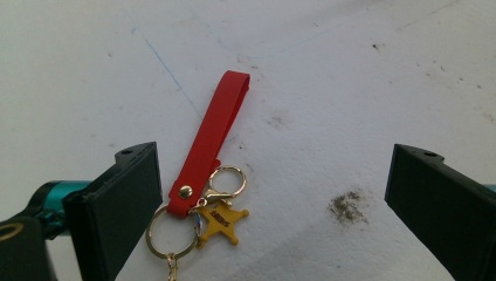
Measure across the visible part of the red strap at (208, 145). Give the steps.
True size ≈ 10.7 cm
Endpoints: (177, 215), (241, 73)
Size in the image = sqrt((241 - 177)^2 + (215 - 73)^2) = 156 px
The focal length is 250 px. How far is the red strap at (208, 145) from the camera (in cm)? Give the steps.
Depth = focal length * true size / size in the image = 250 * 10.7 / 156 = 17.1 cm
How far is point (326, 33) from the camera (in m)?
0.240
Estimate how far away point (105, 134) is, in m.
0.176
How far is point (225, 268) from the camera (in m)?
0.137
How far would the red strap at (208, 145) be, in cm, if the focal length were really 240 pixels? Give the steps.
Depth = focal length * true size / size in the image = 240 * 10.7 / 156 = 16.5 cm
